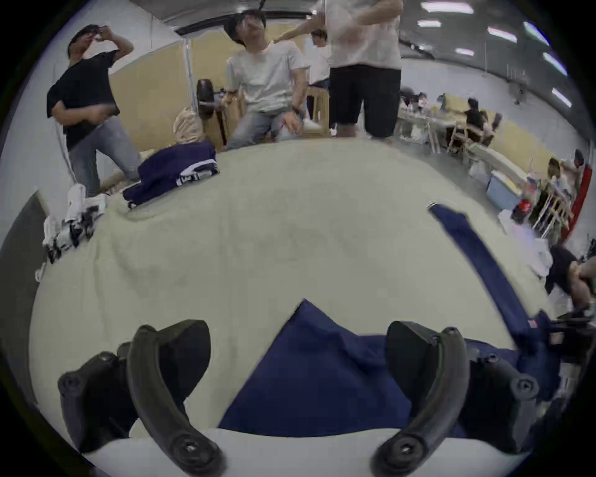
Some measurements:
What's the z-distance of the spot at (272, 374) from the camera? 12.7 centimetres
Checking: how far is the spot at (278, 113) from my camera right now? 81.9 centimetres
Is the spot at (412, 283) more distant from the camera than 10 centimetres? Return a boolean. True
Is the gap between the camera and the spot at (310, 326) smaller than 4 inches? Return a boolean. False
